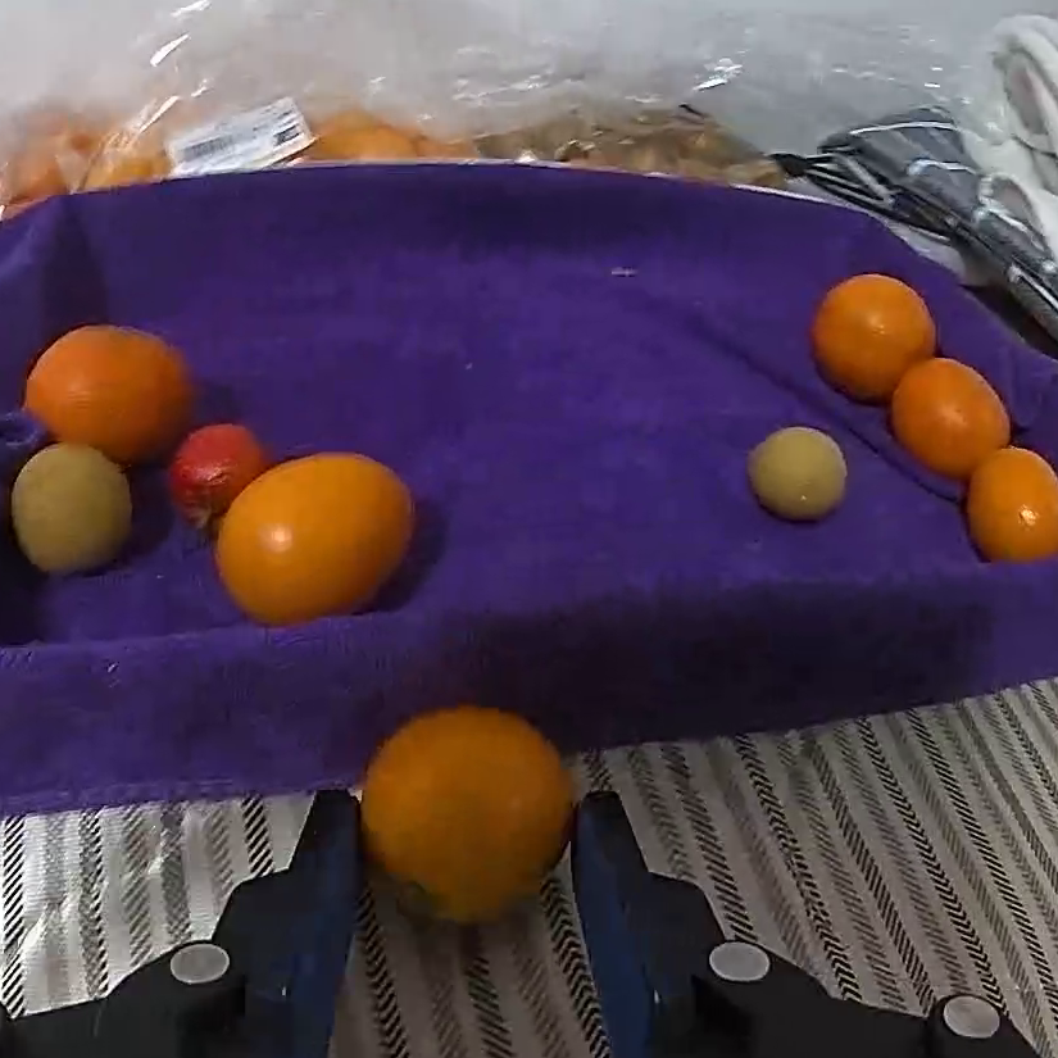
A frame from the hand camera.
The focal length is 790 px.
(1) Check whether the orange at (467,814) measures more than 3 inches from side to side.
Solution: No
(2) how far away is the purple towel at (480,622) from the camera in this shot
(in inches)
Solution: About 4.6 inches
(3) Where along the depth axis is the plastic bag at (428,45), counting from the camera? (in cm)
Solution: About 28.9 centimeters
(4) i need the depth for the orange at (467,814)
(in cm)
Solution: About 10.6 centimeters
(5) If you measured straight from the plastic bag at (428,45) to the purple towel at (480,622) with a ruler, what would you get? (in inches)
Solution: About 12.2 inches
